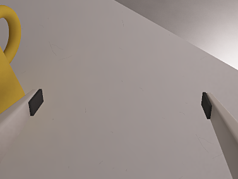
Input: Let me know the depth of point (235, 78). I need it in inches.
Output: Roughly 11.0 in.
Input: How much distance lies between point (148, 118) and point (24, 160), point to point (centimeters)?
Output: Somewhere around 11.0 cm.
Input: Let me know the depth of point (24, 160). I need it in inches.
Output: Around 9.1 in.
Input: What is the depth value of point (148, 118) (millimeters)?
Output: 253 mm or so.
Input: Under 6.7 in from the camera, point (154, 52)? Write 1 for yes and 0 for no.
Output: 0
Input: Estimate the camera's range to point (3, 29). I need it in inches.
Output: I'd estimate 11.4 in.
